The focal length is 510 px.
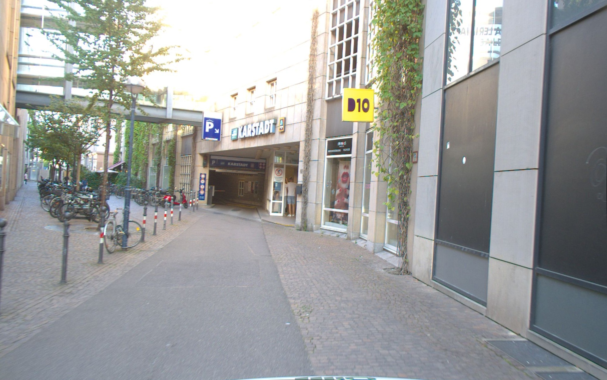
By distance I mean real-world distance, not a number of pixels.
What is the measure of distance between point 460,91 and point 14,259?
844cm

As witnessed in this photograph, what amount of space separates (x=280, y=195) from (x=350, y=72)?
992 centimetres

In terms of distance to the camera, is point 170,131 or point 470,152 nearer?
point 470,152

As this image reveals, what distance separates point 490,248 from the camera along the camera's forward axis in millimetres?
6486

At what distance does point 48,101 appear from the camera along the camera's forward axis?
87.7ft

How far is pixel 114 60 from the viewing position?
53.8 feet

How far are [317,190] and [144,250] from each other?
25.6 ft

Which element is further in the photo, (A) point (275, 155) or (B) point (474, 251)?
(A) point (275, 155)

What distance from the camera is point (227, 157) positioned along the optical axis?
107 feet

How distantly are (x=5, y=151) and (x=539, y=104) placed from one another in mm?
20940

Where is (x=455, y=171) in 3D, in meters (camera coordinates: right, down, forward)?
(2.23, -0.23, 7.73)

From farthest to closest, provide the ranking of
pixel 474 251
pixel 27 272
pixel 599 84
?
1. pixel 27 272
2. pixel 474 251
3. pixel 599 84

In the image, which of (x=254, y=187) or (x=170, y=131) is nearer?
(x=254, y=187)

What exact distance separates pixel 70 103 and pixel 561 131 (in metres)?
24.3

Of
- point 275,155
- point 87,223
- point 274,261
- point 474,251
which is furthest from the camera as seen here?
point 275,155

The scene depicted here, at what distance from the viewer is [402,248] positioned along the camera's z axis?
10102mm

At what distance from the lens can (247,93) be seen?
2539 centimetres

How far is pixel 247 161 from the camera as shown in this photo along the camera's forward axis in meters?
32.9

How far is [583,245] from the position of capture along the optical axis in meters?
4.69

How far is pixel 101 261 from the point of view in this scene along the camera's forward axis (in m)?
9.90

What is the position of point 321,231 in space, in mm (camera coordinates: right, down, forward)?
(476, 1487, 18053)

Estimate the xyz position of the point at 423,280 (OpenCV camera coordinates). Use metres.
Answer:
(1.95, 1.50, 8.63)

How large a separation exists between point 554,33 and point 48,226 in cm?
1499
